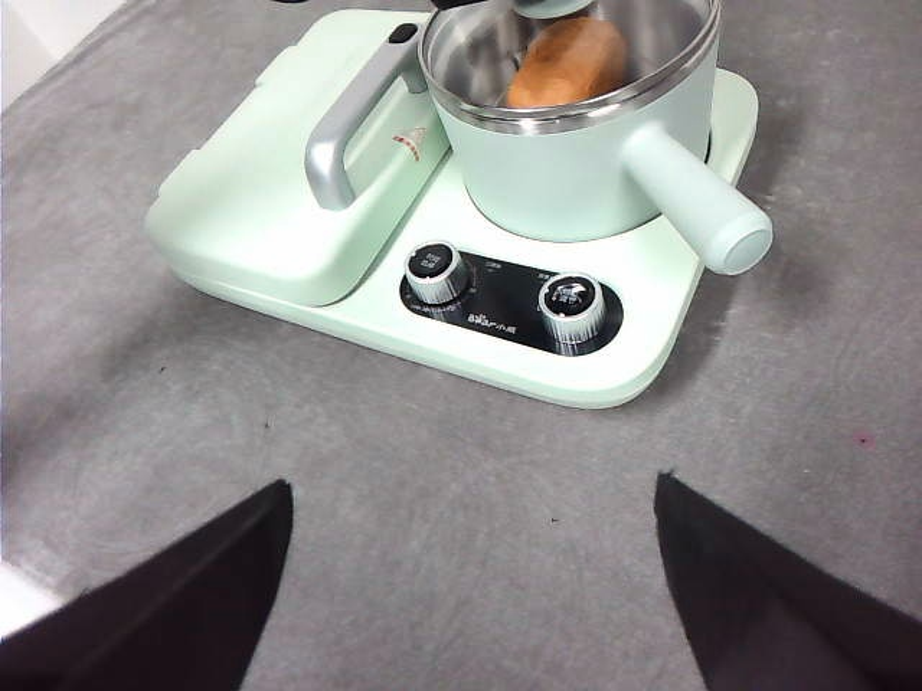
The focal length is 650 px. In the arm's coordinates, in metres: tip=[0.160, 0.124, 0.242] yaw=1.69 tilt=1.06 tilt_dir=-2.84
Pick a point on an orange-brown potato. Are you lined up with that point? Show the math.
Orange-brown potato: at (571, 62)
Where the gripper would land if lowered vertically: below the image
Gap right in the image ≈ 0.027 m
Gap up in the image ≈ 0.269 m
Image right, in the arm's axes = (cos(yaw), sin(yaw)) = (cos(1.69), sin(1.69)) = (-0.119, 0.993)
Image up, in the arm's axes = (-sin(yaw), cos(yaw)) = (-0.993, -0.119)
Move = gap right × image right + gap up × image up = 0.027 × (-0.119, 0.993) + 0.269 × (-0.993, -0.119) = (-0.270, -0.005) m
New position = tip + move = (0.160, 0.124) + (-0.270, -0.005) = (-0.110, 0.119) m
Distance to move = √((-0.270)² + (-0.005)²) = 0.270 m
Lined up (within 0.02 m)? 0.270 ≥ 0.02, so no
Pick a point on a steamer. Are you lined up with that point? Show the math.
Steamer: at (576, 160)
Where the gripper would land if lowered vertically: below the image
Gap right in the image ≈ 0.022 m
Gap up in the image ≈ 0.217 m
Image right, in the arm's axes = (cos(yaw), sin(yaw)) = (cos(1.69), sin(1.69)) = (-0.119, 0.993)
Image up, in the arm's axes = (-sin(yaw), cos(yaw)) = (-0.993, -0.119)
Move = gap right × image right + gap up × image up = 0.022 × (-0.119, 0.993) + 0.217 × (-0.993, -0.119) = (-0.218, -0.004) m
New position = tip + move = (0.160, 0.124) + (-0.218, -0.004) = (-0.058, 0.120) m
Distance to move = √((-0.218)² + (-0.004)²) = 0.218 m
Lined up (within 0.02 m)? 0.218 ≥ 0.02, so no
